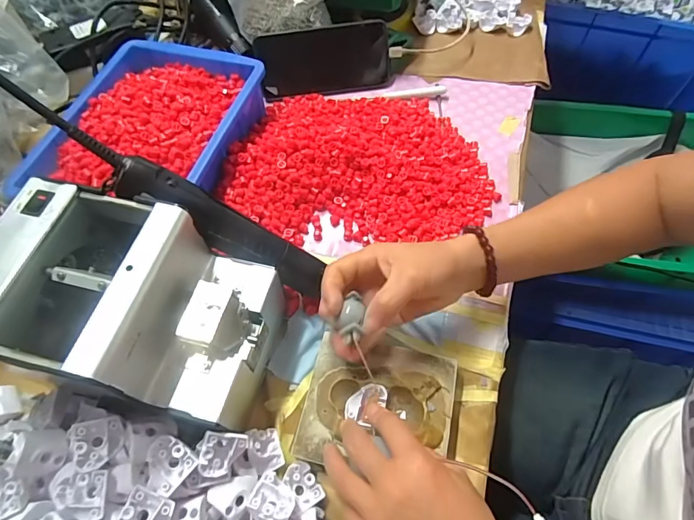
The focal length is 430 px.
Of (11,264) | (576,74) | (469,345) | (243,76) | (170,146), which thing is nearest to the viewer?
(11,264)

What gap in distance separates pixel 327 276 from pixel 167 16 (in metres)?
0.501

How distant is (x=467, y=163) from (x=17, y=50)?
0.538 metres

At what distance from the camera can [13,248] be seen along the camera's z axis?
29.0cm

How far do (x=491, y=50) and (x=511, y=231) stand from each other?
37.9 cm

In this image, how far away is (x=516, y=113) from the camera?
0.540 meters

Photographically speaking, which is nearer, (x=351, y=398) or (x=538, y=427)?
(x=351, y=398)

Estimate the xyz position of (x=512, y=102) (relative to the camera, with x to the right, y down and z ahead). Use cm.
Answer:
(21.1, -20.2, 55.3)

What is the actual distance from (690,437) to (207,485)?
0.302m

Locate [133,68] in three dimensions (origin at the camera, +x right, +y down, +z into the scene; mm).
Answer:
(-262, -236, 532)

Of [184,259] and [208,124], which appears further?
[208,124]

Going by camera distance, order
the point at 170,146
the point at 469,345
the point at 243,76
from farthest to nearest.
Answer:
the point at 243,76
the point at 170,146
the point at 469,345

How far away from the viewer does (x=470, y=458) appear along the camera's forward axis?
0.350 m

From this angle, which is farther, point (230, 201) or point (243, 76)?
point (243, 76)

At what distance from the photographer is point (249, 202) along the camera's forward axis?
0.447 metres

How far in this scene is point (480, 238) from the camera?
34.6 centimetres

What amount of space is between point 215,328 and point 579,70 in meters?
1.067

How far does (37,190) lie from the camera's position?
1.023 ft

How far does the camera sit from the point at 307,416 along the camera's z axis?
34.5cm

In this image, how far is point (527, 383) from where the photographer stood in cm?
44.2

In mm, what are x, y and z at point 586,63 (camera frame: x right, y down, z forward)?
(554, -454, 1002)

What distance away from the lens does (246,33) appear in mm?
537

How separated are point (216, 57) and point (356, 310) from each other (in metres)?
0.369
